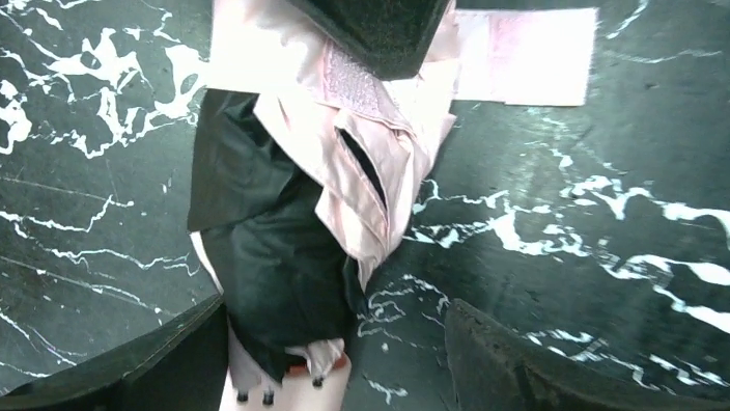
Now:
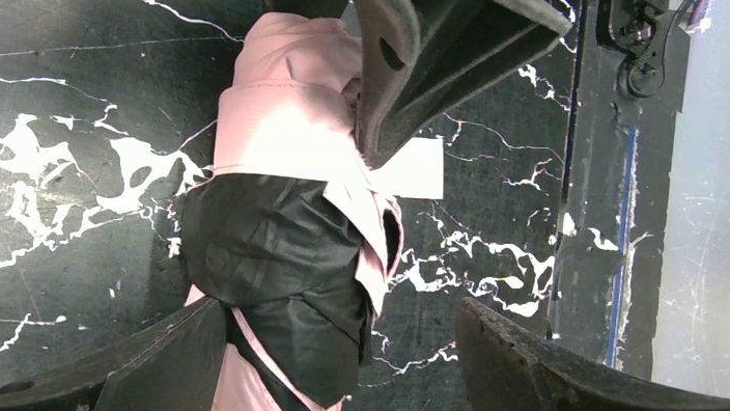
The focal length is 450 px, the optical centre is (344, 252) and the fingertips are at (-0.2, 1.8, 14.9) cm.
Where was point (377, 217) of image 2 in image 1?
[322, 139]
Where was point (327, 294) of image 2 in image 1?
[269, 225]
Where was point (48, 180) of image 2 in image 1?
[122, 86]
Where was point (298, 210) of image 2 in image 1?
[225, 126]
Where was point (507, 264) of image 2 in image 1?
[704, 241]
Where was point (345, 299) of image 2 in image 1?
[295, 234]
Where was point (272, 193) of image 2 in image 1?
[211, 107]
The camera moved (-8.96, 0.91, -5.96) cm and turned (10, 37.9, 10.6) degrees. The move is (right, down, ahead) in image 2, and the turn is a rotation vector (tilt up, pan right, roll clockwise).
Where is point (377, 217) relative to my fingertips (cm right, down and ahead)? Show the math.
In image 1: (322, 139)
Lens distortion: small
Corrected for the turn = (322, 139) rotated by (-10, -37.9, -10.6) degrees = (-57, 241)
Shift in x = -57 - 377 = -434 px
Pixels from centre = -57 - 344 = -401 px
Depth = (focal length * move right - pixels from centre * move ahead) / shift = (450 * (-8.96) - (-401) * (-5.96)) / (-434) = (-4032 - 2389.96) / (-434) = -6421.96 / (-434) = 14.8 cm
Right of the camera = (x - centre x) * depth / focal length = (377 - 344) * 14.8 / 450 = 1.1 cm
Down from the camera = (y - centre y) * depth / focal length = (217 - 252) * 14.8 / 450 = -1.2 cm
From the fingertips = (right, down, depth) - fingertips = (1.1, -1.2, 14.8) - (-0.2, 1.8, 14.9) = (1.3, -3.0, -0.1) cm
Between the fingers? no
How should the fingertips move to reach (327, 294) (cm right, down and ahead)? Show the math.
In image 1: (269, 225)
Lens distortion: small
Corrected for the turn = (269, 225) rotated by (-10, -37.9, -10.6) degrees = (-144, 371)
Shift in x = -144 - 327 = -471 px
Pixels from centre = -144 - 344 = -488 px
Depth = (focal length * move right - pixels from centre * move ahead) / shift = (450 * (-8.96) - (-488) * (-5.96)) / (-471) = (-4032 - 2908.48) / (-471) = -6940.48 / (-471) = 14.7 cm
Right of the camera = (x - centre x) * depth / focal length = (327 - 344) * 14.7 / 450 = -0.6 cm
Down from the camera = (y - centre y) * depth / focal length = (294 - 252) * 14.7 / 450 = 1.4 cm
From the fingertips = (right, down, depth) - fingertips = (-0.6, 1.4, 14.7) - (-0.2, 1.8, 14.9) = (-0.4, -0.4, -0.2) cm
Between the fingers? yes
